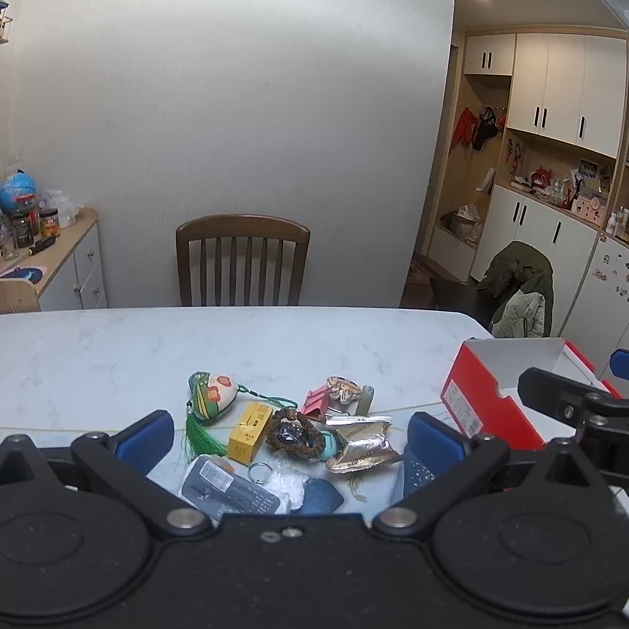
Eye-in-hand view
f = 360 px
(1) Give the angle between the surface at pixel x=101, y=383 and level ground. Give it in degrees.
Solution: roughly 0°
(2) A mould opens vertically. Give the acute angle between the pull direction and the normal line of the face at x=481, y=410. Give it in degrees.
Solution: roughly 90°
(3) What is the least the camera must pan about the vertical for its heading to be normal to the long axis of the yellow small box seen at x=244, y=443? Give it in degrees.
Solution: roughly 76°
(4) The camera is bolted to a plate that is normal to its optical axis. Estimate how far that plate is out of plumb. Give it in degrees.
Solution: roughly 30°
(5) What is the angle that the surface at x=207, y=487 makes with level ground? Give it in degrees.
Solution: roughly 54°
